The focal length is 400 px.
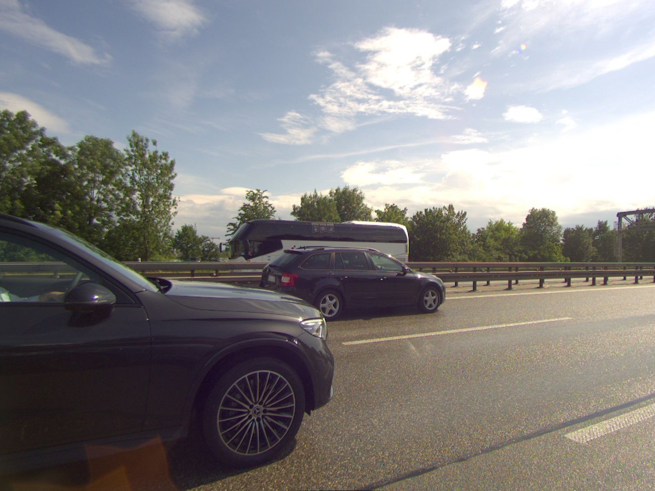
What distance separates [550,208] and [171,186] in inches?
2112

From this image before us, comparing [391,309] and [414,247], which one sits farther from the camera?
[414,247]

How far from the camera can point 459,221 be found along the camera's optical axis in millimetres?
49680

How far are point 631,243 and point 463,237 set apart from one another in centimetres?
4254

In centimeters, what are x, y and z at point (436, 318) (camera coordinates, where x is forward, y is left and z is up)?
(811, -222, -142)

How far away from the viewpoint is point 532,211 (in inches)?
2352

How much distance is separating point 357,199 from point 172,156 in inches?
804

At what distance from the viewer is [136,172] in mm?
33342

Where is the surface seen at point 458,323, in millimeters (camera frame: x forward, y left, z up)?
(7721, -2547, -1458)

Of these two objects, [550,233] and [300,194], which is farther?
[550,233]

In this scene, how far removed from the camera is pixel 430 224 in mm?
45291

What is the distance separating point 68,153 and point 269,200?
69.4ft

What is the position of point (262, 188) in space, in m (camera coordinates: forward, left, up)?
(48.28, 7.68, 6.50)

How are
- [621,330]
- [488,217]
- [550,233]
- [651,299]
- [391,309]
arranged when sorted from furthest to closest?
[488,217]
[550,233]
[651,299]
[391,309]
[621,330]

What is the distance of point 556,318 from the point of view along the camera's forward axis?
27.6ft

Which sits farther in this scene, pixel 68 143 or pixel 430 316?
pixel 68 143

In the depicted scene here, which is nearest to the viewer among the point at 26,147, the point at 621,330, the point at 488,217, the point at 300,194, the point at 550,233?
the point at 621,330

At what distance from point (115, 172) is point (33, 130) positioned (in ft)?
19.9

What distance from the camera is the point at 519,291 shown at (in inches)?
521

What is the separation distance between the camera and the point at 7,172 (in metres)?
29.0

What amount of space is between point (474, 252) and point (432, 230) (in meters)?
9.08

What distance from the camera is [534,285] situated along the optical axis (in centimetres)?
1567

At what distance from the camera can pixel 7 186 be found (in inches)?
1322
